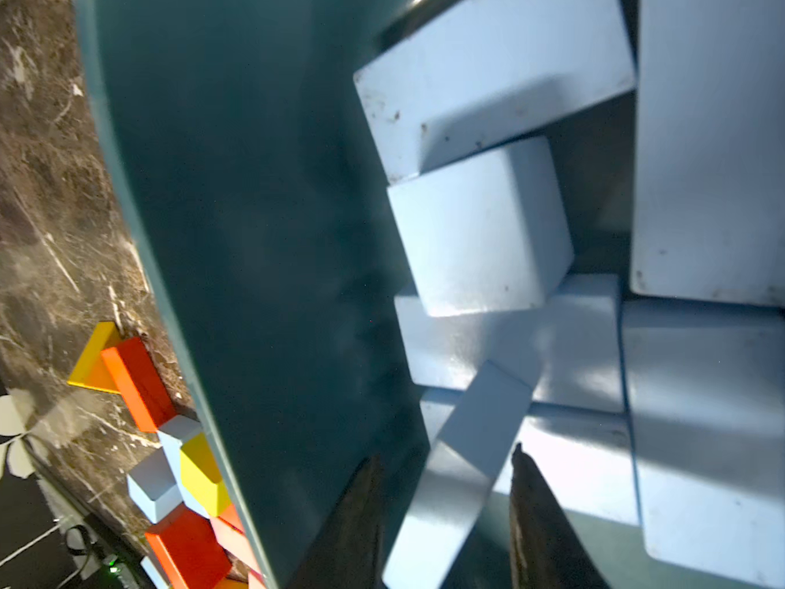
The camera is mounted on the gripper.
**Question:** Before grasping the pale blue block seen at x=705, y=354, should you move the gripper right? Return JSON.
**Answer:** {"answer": true}

